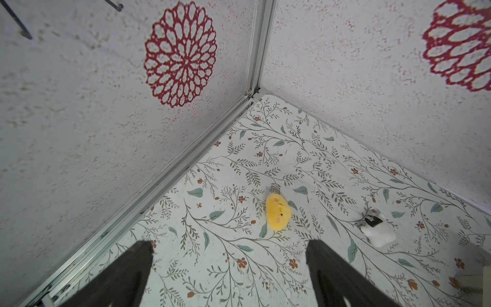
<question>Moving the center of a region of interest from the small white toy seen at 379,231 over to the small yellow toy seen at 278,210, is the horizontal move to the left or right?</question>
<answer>left</answer>
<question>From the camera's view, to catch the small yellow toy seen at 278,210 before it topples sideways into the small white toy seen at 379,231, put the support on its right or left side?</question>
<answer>right</answer>
